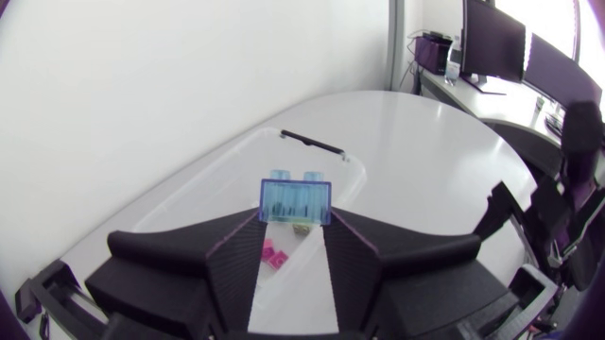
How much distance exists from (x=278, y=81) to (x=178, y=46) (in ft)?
1.200

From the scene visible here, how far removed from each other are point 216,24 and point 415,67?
3.953 feet

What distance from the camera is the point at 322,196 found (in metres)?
0.097

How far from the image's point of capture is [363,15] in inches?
34.12

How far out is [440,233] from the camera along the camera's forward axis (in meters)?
0.332

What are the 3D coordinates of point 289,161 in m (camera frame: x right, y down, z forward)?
(-0.007, 0.013, 0.357)

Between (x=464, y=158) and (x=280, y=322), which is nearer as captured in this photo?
(x=280, y=322)

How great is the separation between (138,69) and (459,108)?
1.231 meters

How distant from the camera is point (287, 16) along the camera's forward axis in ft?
1.984

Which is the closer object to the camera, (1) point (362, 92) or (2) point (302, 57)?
(2) point (302, 57)

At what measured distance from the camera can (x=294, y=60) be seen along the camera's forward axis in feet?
2.338

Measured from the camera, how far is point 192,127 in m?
0.554

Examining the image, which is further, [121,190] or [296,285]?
[121,190]

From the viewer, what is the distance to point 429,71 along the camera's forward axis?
103.8cm

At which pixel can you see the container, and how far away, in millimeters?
(222,170), 306 millimeters

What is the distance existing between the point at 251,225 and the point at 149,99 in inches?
20.26

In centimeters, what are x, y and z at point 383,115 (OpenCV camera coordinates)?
(30.8, -13.2, 68.4)

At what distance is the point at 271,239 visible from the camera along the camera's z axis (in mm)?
380
